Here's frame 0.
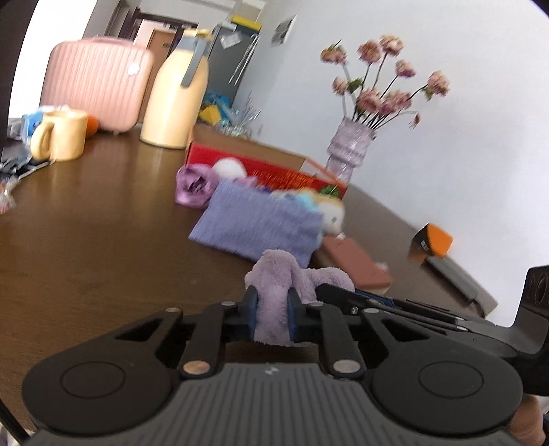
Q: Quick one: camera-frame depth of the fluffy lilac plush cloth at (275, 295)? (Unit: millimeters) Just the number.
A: 134
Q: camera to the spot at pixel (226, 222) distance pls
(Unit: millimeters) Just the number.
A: 288
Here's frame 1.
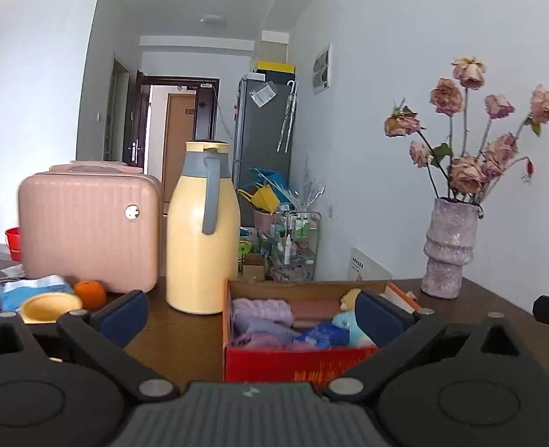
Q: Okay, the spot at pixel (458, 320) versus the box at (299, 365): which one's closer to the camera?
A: box at (299, 365)
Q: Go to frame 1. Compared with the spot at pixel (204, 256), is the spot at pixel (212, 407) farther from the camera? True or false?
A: False
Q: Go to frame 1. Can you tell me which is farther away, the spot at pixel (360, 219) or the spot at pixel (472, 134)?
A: spot at pixel (360, 219)
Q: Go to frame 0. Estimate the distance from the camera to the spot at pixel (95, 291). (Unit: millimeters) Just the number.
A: 167
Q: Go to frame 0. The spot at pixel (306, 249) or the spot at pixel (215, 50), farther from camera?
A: spot at pixel (215, 50)
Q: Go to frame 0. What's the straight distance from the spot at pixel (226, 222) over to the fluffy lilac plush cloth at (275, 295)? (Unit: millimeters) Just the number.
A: 169
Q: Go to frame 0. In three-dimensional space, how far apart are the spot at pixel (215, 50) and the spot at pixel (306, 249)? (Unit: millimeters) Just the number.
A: 3238
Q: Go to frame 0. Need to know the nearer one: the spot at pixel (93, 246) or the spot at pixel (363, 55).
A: spot at pixel (93, 246)
